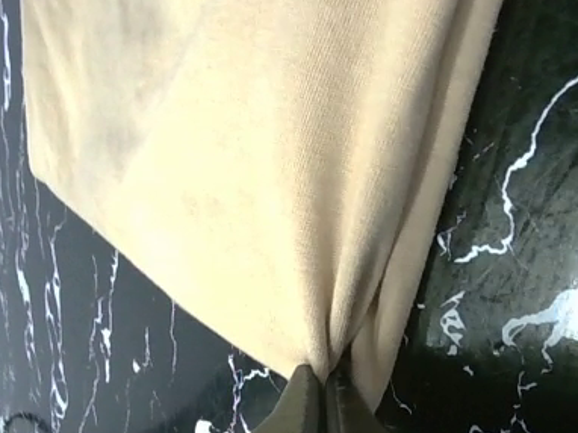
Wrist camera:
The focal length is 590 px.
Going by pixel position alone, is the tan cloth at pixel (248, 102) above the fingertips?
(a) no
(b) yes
(b)
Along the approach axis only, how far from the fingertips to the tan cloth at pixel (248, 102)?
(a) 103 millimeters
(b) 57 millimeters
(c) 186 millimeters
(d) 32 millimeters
(b)
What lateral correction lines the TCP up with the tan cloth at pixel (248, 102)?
left: 19 millimeters
